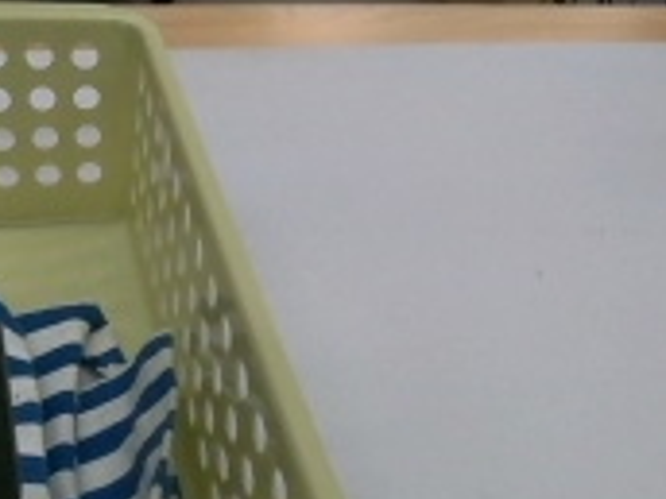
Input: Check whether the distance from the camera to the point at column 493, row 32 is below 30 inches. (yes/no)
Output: Yes
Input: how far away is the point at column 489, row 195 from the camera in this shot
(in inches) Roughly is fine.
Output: 15 inches
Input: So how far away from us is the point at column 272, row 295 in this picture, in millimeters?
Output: 314 millimeters
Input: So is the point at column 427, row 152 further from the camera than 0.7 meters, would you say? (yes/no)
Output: No
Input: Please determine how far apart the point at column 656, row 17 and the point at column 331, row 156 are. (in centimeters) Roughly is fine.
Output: 37 centimeters
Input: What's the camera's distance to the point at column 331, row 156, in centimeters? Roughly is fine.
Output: 39 centimeters
